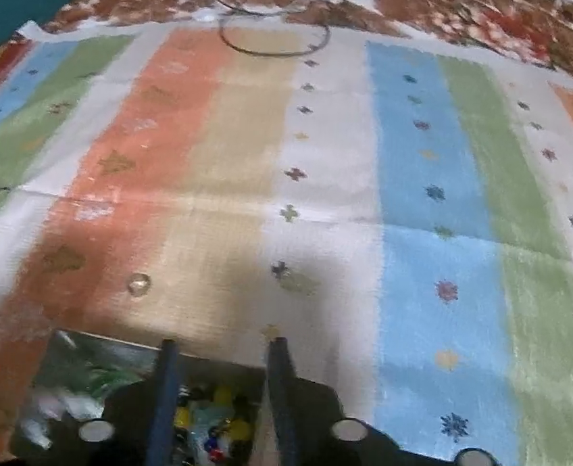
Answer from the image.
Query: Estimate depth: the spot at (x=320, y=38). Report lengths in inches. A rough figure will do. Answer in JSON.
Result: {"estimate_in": 24}
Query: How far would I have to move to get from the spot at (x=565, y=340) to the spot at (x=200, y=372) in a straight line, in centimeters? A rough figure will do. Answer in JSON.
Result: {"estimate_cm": 31}
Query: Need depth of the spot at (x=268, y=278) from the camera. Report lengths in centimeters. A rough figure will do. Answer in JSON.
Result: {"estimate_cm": 33}
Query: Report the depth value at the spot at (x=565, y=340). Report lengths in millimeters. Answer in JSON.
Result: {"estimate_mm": 297}
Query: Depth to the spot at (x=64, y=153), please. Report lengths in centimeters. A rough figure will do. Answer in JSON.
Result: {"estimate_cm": 42}
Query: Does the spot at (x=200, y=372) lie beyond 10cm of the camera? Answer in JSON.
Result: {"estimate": true}
